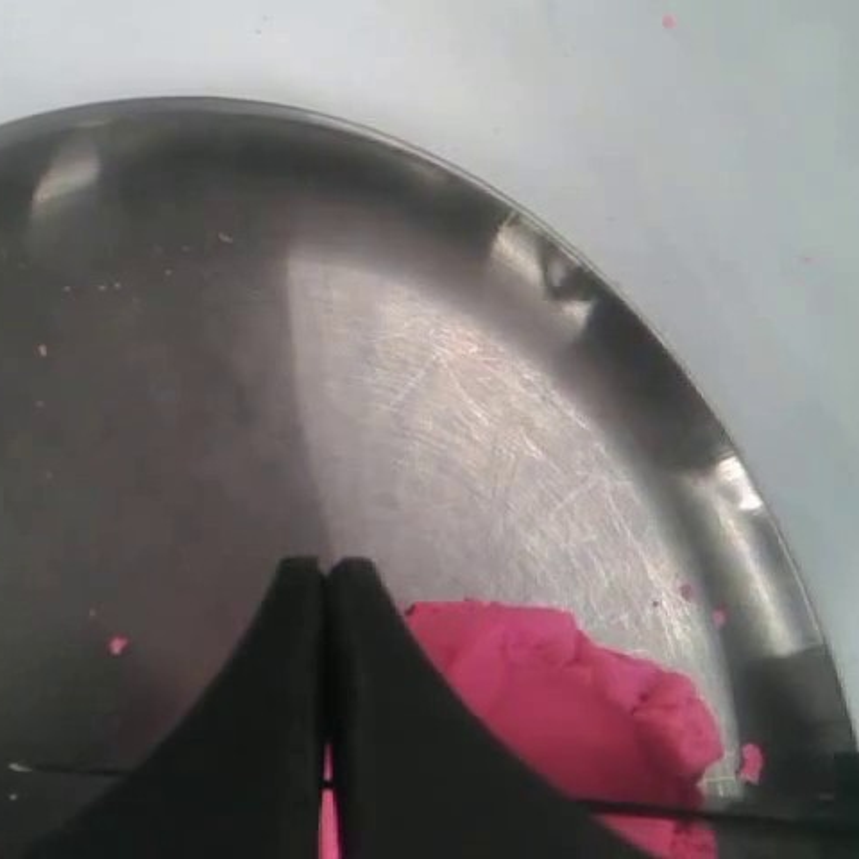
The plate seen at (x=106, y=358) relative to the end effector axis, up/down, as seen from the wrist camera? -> up 1.0 inches
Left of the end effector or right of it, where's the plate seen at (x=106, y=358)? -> left
